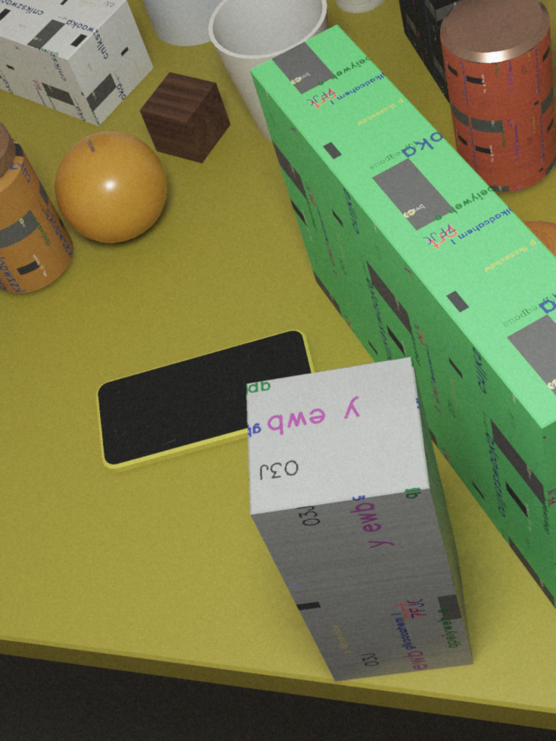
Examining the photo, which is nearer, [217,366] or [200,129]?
[217,366]

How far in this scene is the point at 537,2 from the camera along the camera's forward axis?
2.418ft

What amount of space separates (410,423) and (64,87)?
1.759 ft

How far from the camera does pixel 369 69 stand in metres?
0.640

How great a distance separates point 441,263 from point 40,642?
0.331m

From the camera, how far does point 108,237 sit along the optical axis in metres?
0.842

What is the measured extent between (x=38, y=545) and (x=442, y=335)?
308 mm

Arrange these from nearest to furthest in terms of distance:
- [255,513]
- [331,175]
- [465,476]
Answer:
[255,513], [331,175], [465,476]

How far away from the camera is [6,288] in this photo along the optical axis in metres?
0.856

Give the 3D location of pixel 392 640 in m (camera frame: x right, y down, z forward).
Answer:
(0.057, 0.135, 0.608)

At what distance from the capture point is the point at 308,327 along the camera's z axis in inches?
31.10

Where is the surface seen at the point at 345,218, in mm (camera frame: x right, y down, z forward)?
(35, -79, 631)

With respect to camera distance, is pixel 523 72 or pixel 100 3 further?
pixel 100 3

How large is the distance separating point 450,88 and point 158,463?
0.980 feet

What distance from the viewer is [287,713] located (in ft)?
4.281

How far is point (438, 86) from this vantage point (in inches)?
35.02

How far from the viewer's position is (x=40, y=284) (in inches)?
33.54
